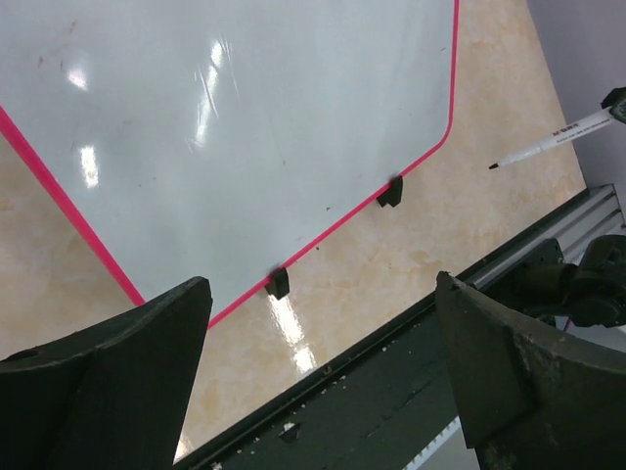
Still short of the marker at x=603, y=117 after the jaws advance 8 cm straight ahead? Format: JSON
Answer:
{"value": true}
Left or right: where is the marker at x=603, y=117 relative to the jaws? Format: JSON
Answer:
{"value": "right"}
